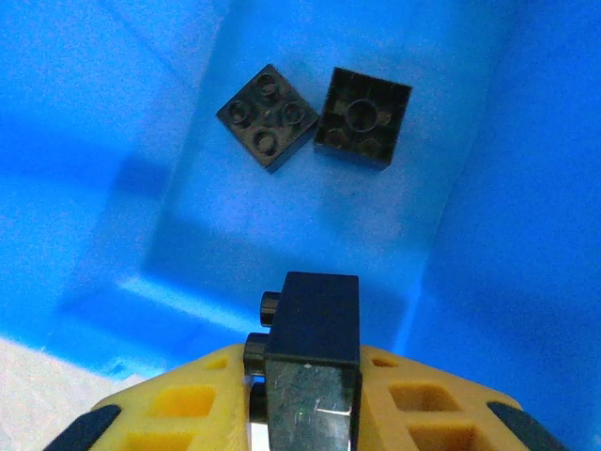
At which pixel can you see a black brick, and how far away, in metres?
(313, 343), 0.072 metres

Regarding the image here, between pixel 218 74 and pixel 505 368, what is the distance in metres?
0.16

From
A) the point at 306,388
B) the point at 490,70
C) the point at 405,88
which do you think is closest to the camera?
the point at 306,388

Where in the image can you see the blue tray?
(113,113)

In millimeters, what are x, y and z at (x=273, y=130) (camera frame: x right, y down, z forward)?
(-9, -40, 154)

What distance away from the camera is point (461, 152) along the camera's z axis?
16.5 cm

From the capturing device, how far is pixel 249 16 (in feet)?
0.56

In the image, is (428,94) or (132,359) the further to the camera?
(428,94)

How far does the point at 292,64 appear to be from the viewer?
170 mm

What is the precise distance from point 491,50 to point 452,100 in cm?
2.8

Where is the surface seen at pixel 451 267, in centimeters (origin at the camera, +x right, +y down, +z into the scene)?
(6.3, 1.6, 14.9)

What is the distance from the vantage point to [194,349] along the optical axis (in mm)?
135

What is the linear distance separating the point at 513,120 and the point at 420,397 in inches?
4.69

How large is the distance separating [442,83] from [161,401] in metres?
0.17

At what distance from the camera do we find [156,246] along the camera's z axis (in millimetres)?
174

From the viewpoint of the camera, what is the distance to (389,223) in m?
0.17

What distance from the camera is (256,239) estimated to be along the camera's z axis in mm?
172

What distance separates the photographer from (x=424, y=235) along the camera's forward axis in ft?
0.55

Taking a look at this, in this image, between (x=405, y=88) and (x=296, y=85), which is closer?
(x=405, y=88)
